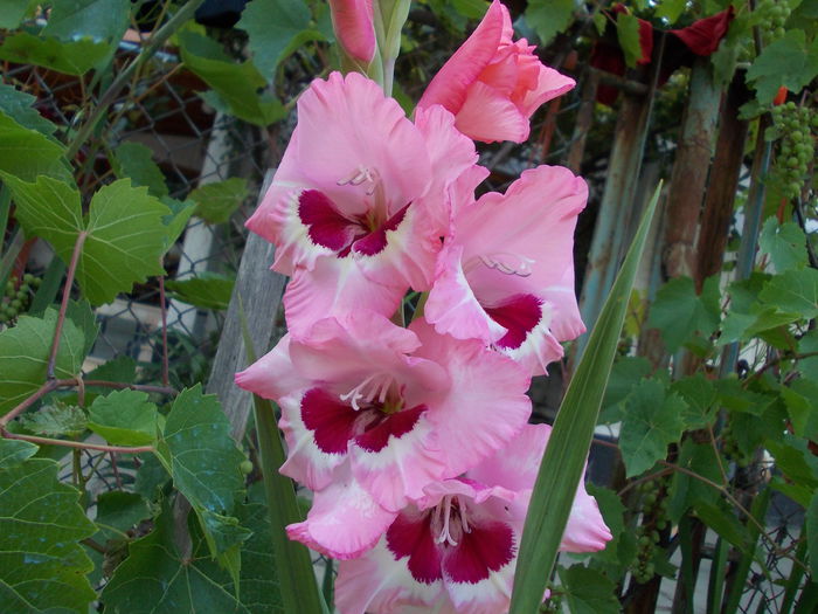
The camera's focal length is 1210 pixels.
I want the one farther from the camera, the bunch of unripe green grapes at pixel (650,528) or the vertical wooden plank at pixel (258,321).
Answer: bunch of unripe green grapes
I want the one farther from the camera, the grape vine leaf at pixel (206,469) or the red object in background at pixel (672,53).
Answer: red object in background
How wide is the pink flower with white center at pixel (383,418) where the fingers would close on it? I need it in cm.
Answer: 9.9
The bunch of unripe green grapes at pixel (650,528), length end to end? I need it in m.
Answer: 0.093
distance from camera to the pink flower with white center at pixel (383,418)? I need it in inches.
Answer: 20.0
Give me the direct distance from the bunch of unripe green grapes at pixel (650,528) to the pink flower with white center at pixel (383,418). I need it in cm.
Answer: 61.7
